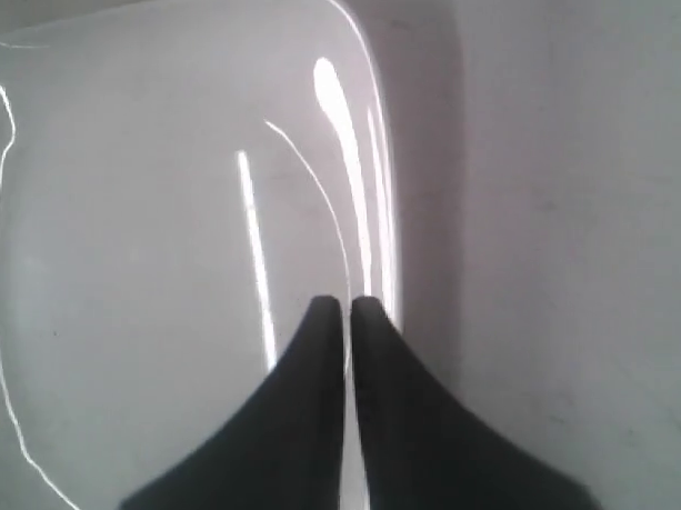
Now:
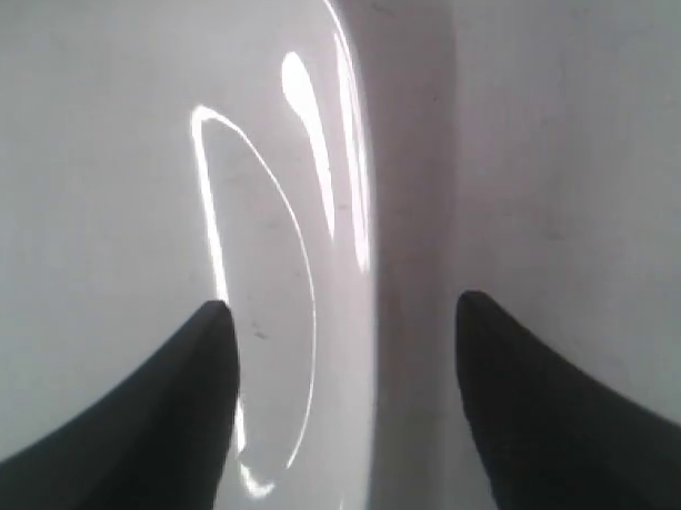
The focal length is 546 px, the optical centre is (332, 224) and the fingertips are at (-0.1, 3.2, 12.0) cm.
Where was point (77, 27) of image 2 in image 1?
[149, 58]
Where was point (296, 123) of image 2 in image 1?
[327, 123]
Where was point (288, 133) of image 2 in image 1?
[322, 133]
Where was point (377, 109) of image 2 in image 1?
[398, 109]
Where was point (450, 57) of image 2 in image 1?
[456, 59]
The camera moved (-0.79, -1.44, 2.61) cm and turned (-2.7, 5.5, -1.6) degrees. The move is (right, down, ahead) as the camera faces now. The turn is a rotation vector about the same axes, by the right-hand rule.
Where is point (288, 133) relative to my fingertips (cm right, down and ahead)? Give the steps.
In image 1: (322, 133)
Lens distortion: small
Without the rotation = (322, 133) rotated by (2.7, -5.5, 1.6) degrees = (272, 105)
Parallax in y = 105 - 133 = -28 px
Pixels from centre = 105 - 224 = -119 px
Depth = (focal length * move down - pixels from centre * move ahead) / parallax = (546 * (-1.44) - (-119) * 2.61) / (-28) = (-786.24 - (-310.59)) / (-28) = -475.65 / (-28) = 17.0 cm
Right of the camera = (x - centre x) * depth / focal length = (288 - 332) * 17.0 / 546 = -1.4 cm
Down from the camera = (y - centre y) * depth / focal length = (133 - 224) * 17.0 / 546 = -2.8 cm
From the fingertips = (right, down, depth) - fingertips = (-1.4, -2.8, 17.0) - (-0.1, 3.2, 12.0) = (-1.3, -6.0, 5.0) cm
Between the fingers? no
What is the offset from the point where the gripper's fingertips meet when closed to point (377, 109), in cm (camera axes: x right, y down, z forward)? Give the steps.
In image 1: (398, 109)
Lens distortion: small
Without the rotation = (398, 109) rotated by (2.7, -5.5, 1.6) degrees = (349, 84)
Parallax in x = 349 - 377 = -28 px
Pixels from centre = 349 - 332 = 17 px
Depth = (focal length * move right - pixels from centre * move ahead) / parallax = (546 * (-0.79) - 17 * 2.61) / (-28) = (-431.34 - 44.37) / (-28) = -475.71 / (-28) = 17.0 cm
Right of the camera = (x - centre x) * depth / focal length = (377 - 332) * 17.0 / 546 = 1.4 cm
Down from the camera = (y - centre y) * depth / focal length = (109 - 224) * 17.0 / 546 = -3.6 cm
From the fingertips = (right, down, depth) - fingertips = (1.4, -3.6, 17.0) - (-0.1, 3.2, 12.0) = (1.5, -6.8, 5.0) cm
Between the fingers? no
